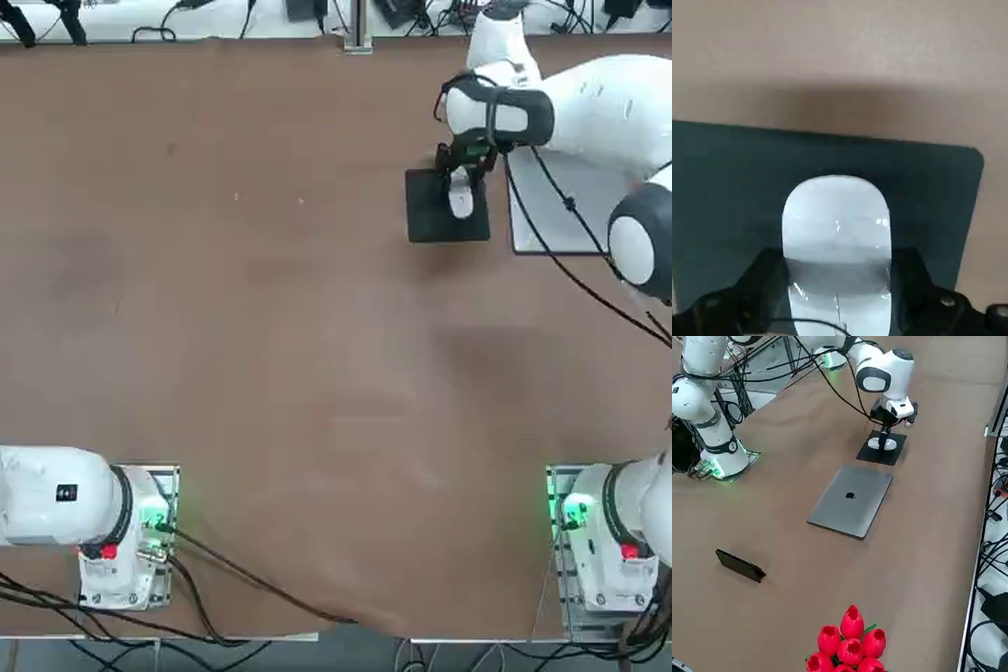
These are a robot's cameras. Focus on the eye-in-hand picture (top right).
[INFO] estimated depth of the white mouse at column 835, row 225: 131 mm
[INFO] camera-to-pixel column 683, row 99 distance: 173 mm
[INFO] pixel column 825, row 310 camera depth: 139 mm
[INFO] pixel column 796, row 98 depth (from camera): 165 mm
